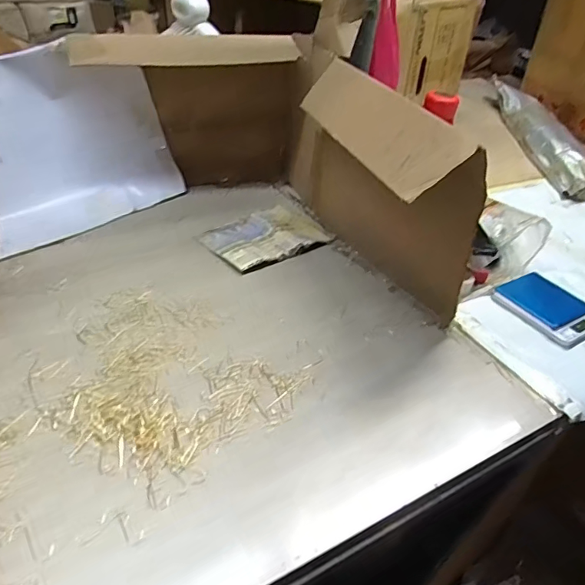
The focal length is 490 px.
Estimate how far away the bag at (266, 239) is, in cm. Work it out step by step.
Endpoints: (200, 241), (333, 236)
True size ~ 21.9 cm
Size in the image = sqrt((333 - 200)**2 + (241 - 236)**2) = 133 px
Distance = focal length * true size / size in the image = 490 * 21.9 / 133 = 80.7 cm
